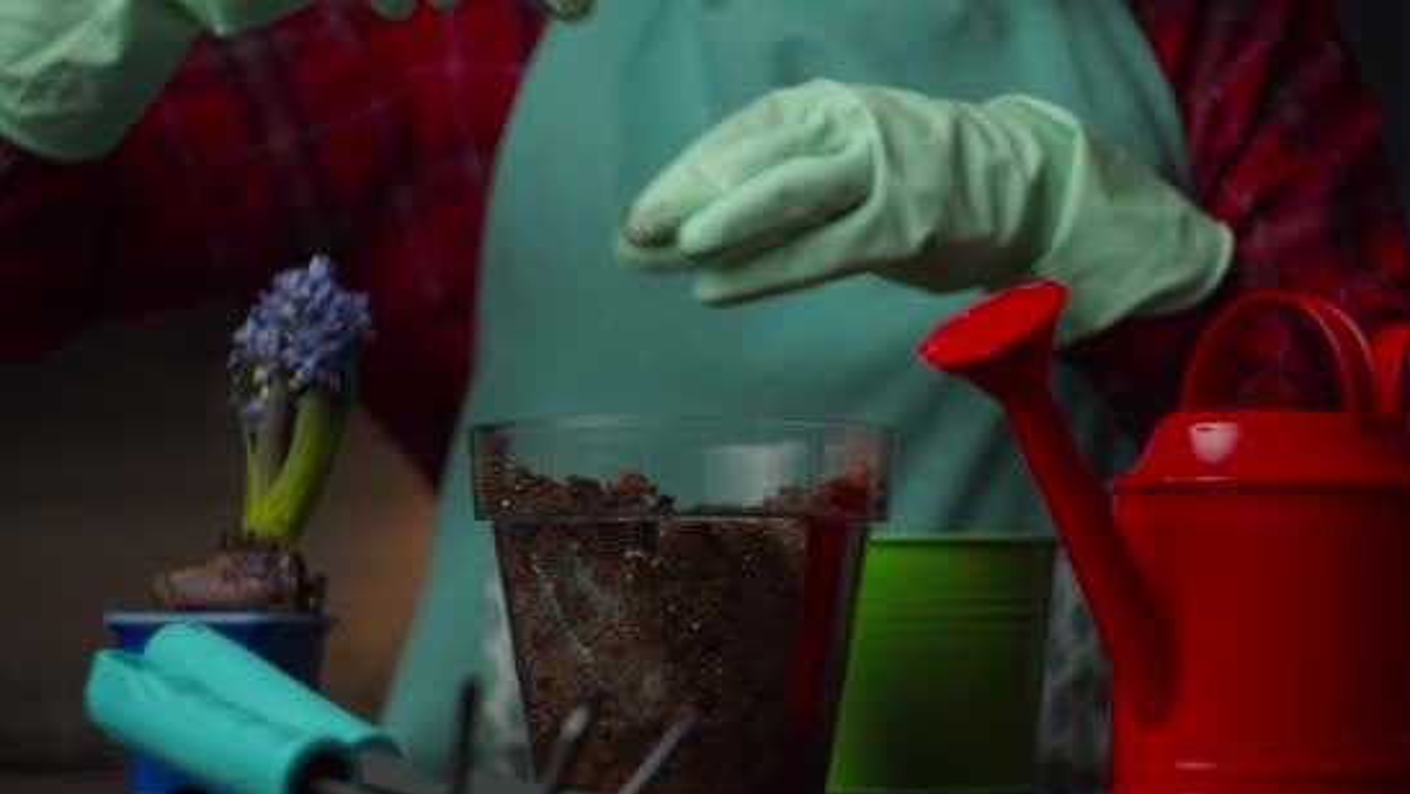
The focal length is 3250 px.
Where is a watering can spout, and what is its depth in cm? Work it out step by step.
Pixel: (1060, 478)
Edges: (983, 302), (1163, 715)
Size in the image = sqrt((1163 - 983)^2 + (715 - 302)^2) = 451 px
Real size: about 16.5 cm
Distance = focal length * real size / size in the image = 3250 * 16.5 / 451 = 118.9 cm
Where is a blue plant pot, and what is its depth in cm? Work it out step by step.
Pixel: (248, 632)
Edges: (132, 751), (318, 614)
Size in the image = sqrt((318 - 132)^2 + (751 - 614)^2) = 231 px
Real size: about 9.7 cm
Distance = focal length * real size / size in the image = 3250 * 9.7 / 231 = 136.5 cm
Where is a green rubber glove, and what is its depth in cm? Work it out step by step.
Pixel: (921, 204)
Edges: (648, 189), (1230, 235)
Size in the image = sqrt((1230 - 648)^2 + (235 - 189)^2) = 584 px
Real size: about 26.6 cm
Distance = focal length * real size / size in the image = 3250 * 26.6 / 584 = 148.0 cm
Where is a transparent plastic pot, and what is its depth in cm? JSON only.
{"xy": [686, 591], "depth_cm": 121.2}
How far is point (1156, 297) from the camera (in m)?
1.59
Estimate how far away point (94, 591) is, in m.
1.81
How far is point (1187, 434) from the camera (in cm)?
123.6
